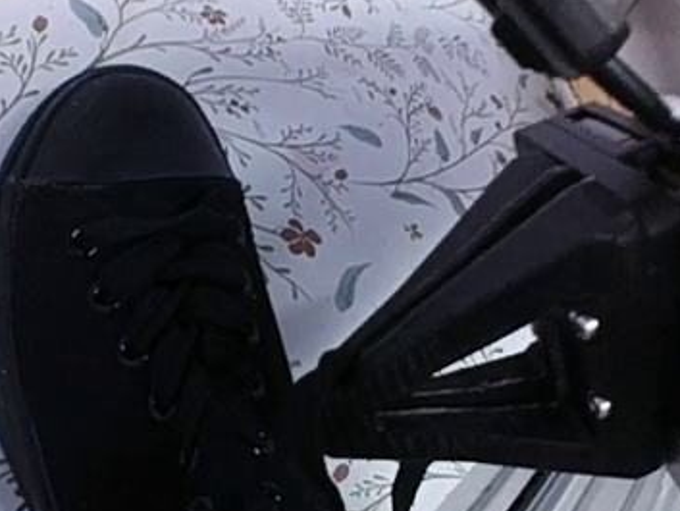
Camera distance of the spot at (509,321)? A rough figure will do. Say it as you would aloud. Twelve centimetres.
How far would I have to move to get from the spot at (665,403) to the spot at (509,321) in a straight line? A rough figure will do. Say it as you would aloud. Four centimetres.
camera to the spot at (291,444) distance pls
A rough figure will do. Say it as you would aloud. Fifteen centimetres.
